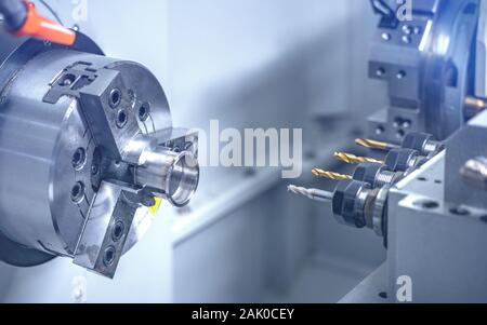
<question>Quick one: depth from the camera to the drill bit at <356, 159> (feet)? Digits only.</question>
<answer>4.6</answer>
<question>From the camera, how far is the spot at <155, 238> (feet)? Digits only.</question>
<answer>4.9</answer>
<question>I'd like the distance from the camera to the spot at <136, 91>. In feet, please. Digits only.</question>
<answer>4.1</answer>
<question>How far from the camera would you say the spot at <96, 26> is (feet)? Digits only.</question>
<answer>4.4</answer>
